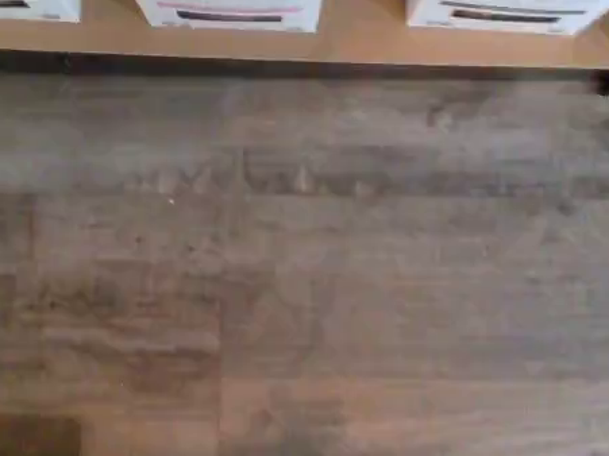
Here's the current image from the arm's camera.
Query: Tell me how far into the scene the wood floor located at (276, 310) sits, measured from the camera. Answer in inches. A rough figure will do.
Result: 25 inches from the camera.
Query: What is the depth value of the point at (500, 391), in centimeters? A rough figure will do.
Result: Maybe 65 centimeters.
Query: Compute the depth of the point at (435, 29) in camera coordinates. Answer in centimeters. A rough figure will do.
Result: 59 centimeters, roughly.
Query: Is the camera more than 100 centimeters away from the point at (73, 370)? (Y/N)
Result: N
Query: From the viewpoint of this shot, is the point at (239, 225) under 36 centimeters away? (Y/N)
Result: N
